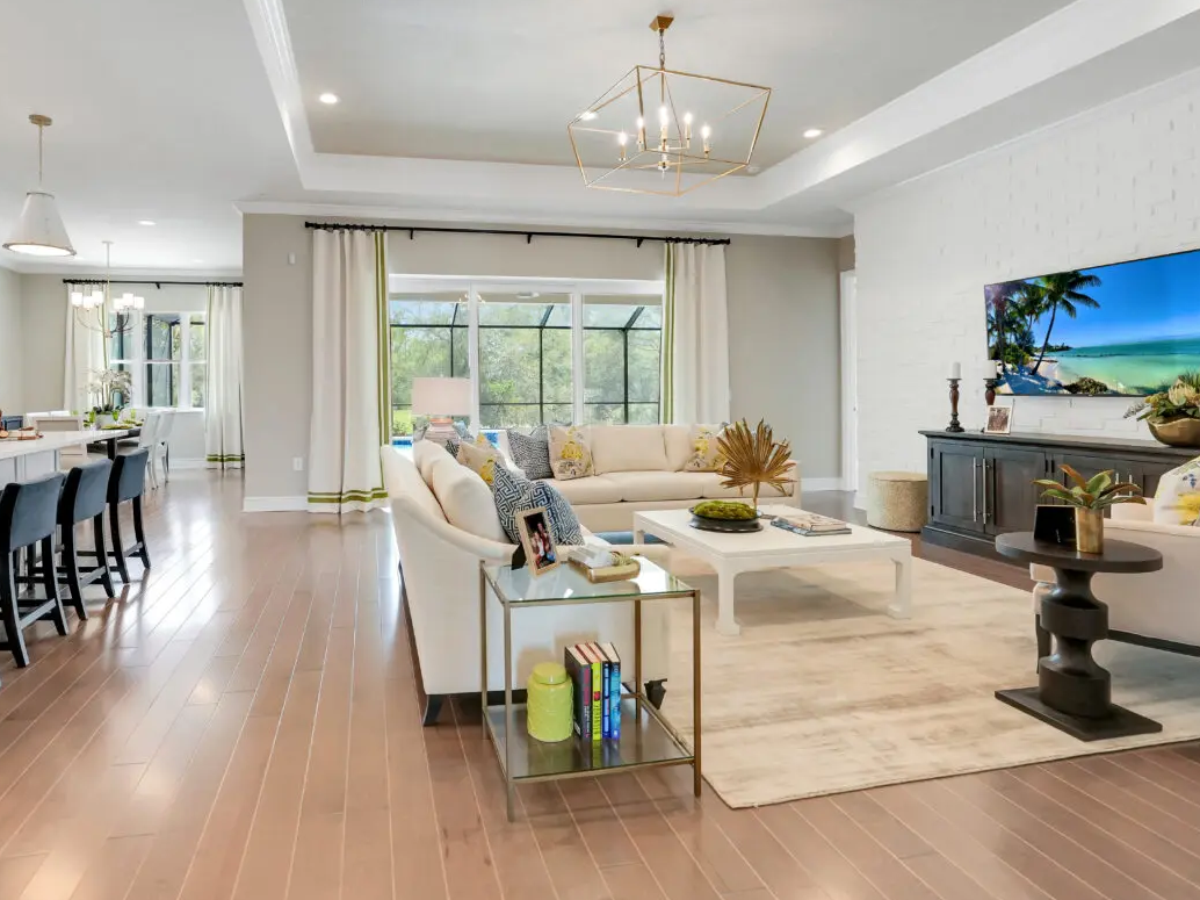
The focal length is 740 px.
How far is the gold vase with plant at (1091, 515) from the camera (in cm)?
231.2
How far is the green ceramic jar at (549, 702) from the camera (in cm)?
207.4
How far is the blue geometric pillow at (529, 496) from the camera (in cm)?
256.4
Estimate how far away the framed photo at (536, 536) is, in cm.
228.1
